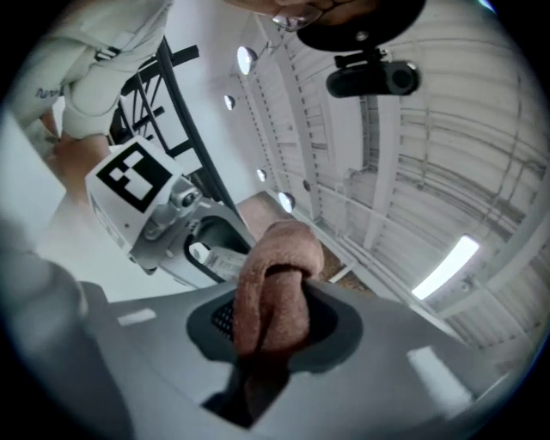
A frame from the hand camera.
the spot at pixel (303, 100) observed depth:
2.2 m
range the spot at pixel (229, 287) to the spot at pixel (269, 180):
6.7 m
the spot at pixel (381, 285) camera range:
2.0 m
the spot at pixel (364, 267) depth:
2.4 m
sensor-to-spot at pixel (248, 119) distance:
4.8 m
